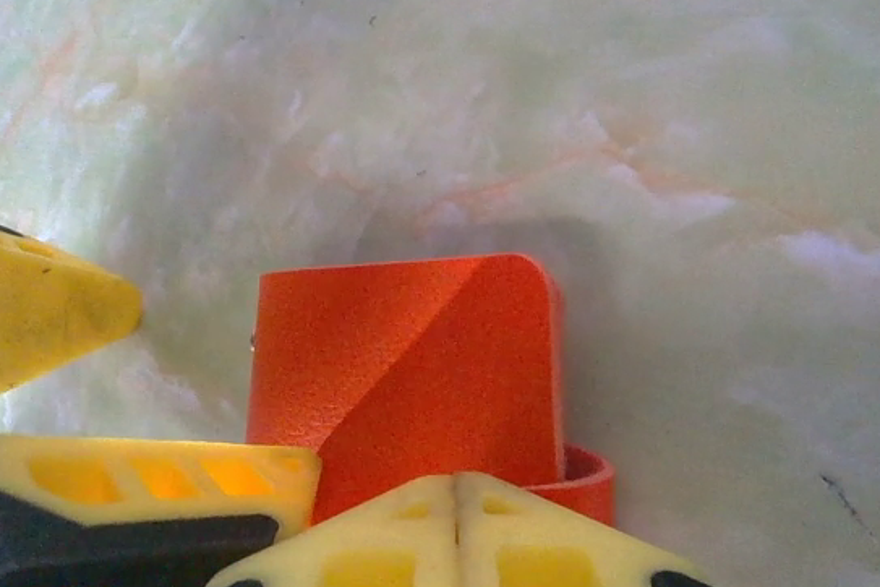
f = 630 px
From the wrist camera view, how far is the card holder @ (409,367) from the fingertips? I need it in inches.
1 inch.
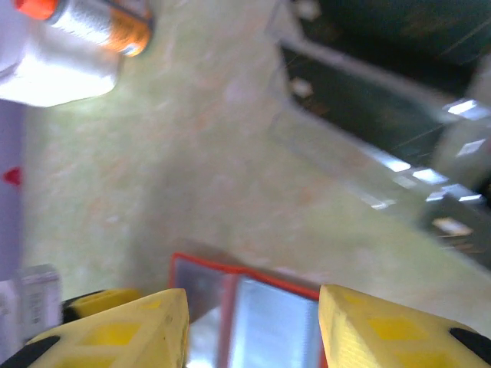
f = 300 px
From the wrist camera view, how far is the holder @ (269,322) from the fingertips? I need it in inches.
6 inches.
